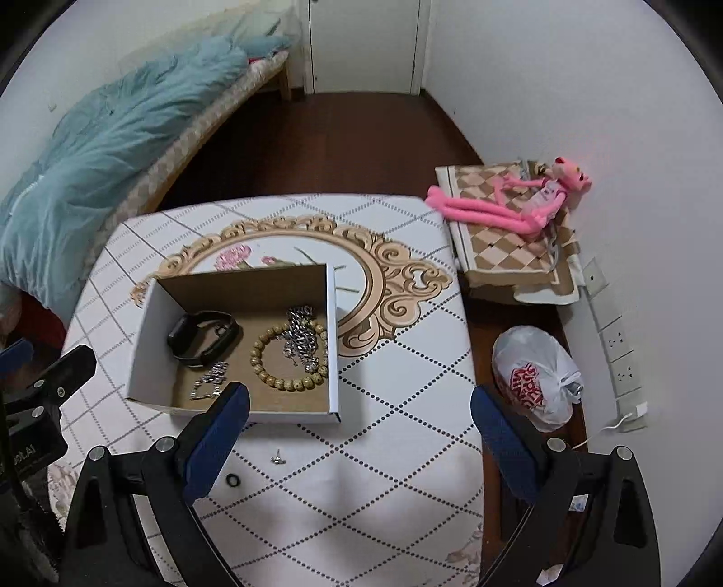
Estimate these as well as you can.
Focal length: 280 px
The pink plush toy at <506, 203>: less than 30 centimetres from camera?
no

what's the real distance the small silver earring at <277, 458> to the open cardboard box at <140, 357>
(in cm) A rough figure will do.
15 centimetres

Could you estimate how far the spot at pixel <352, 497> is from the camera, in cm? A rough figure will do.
Close to 19 centimetres.

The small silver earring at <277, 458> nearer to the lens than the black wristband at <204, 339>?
yes

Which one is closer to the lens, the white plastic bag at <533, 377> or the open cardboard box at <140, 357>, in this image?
The open cardboard box.

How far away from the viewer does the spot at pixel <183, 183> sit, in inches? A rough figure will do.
The spot at pixel <183, 183> sits about 44 inches away.

